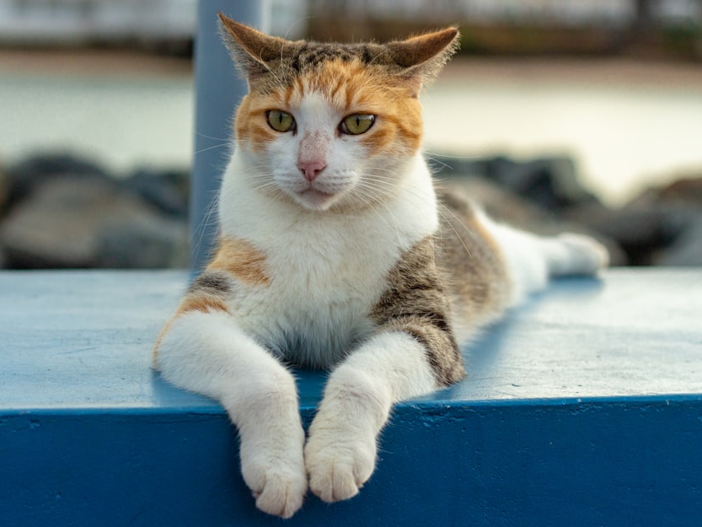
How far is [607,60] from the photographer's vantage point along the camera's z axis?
888 cm

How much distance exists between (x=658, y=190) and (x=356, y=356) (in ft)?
22.7

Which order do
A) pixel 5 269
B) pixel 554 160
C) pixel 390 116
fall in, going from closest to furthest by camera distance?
pixel 390 116 → pixel 5 269 → pixel 554 160

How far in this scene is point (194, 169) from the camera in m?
2.56

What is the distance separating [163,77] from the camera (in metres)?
8.22

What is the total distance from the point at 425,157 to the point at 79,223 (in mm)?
5287

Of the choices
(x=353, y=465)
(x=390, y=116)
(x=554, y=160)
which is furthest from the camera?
(x=554, y=160)

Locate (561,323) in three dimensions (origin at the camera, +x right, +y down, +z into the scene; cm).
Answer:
(53, 15, 216)

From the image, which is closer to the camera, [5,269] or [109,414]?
[109,414]

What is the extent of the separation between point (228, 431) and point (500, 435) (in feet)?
1.42

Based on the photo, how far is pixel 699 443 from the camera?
1.42m

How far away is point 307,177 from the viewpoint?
1.50 m

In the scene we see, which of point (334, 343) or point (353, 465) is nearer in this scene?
point (353, 465)

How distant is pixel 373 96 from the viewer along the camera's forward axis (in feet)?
5.19

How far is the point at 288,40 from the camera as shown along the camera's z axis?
5.82 ft

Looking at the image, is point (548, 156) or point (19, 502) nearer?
point (19, 502)

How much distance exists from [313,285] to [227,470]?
0.42m

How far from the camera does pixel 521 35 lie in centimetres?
850

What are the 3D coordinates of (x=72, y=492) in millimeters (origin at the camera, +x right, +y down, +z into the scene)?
(-417, 342, 1250)

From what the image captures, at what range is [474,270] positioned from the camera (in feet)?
7.54

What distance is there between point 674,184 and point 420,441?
705 centimetres

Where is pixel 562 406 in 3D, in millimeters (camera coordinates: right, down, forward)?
(344, 232, 1384)

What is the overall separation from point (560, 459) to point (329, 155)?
65 cm
